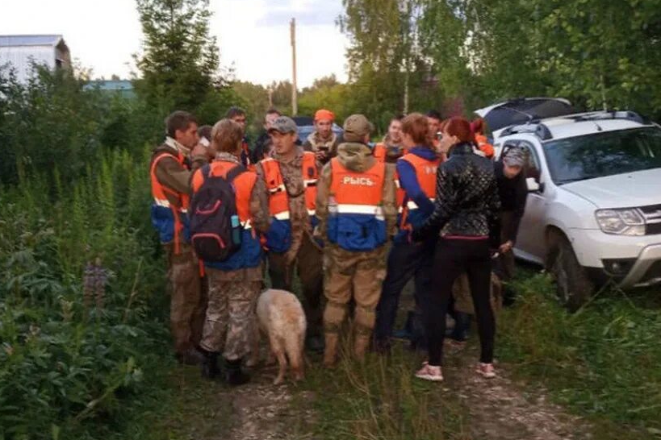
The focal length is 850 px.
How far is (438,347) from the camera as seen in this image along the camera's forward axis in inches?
243

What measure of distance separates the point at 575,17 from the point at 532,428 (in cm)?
858

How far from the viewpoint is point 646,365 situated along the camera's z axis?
5.99m

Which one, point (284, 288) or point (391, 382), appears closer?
point (391, 382)

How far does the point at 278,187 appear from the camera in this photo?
6.58 meters

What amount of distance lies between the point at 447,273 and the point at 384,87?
45660mm

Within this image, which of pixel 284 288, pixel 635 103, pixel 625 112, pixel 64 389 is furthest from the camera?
pixel 635 103

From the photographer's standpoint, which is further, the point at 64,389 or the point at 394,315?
the point at 394,315

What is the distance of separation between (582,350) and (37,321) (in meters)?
4.07

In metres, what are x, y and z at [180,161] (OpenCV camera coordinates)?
(-1.15, -0.45, 6.51)

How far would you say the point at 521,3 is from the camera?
15.8 m

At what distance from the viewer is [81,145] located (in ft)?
34.5

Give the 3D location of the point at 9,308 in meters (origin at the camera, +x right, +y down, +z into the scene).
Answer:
(-1.82, 0.50, 4.85)

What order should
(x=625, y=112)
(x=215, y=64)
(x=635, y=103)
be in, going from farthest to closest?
(x=215, y=64)
(x=635, y=103)
(x=625, y=112)

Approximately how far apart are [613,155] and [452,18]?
2317 centimetres

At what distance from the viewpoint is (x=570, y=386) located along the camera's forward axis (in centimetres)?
599

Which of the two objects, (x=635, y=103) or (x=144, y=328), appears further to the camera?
(x=635, y=103)

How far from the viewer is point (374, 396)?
5.78 metres

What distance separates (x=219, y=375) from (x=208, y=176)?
1589mm

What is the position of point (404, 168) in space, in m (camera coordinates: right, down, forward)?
(0.57, -0.40, 6.42)

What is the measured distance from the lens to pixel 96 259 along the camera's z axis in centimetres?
609

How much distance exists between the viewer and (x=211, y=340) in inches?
249

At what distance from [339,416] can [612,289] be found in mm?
3175
